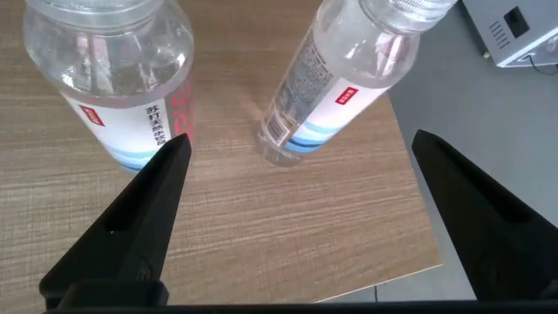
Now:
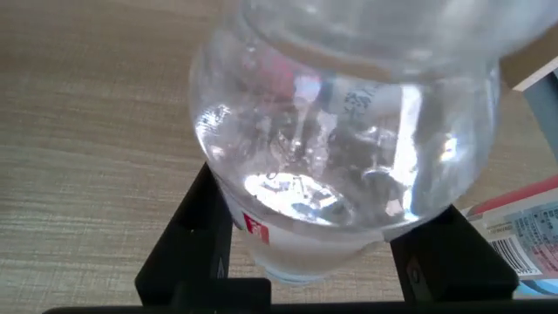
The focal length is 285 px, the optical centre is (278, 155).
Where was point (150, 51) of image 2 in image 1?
out of view
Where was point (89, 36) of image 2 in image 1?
out of view
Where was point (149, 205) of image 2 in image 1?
[6, 137]
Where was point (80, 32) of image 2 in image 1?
out of view
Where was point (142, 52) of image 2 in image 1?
out of view
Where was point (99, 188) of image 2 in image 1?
out of view
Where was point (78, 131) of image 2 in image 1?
out of view
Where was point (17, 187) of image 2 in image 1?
out of view
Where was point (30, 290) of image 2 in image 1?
out of view
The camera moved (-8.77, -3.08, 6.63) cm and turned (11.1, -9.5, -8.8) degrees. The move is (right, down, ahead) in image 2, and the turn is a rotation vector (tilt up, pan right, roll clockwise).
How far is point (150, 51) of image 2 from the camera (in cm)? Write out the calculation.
Match in image 1: out of view, so can't triangulate
Depth by eye ≈ 24.8 cm
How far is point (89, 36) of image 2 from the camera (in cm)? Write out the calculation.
Match in image 1: out of view, so can't triangulate
Depth by eye ≈ 24.1 cm
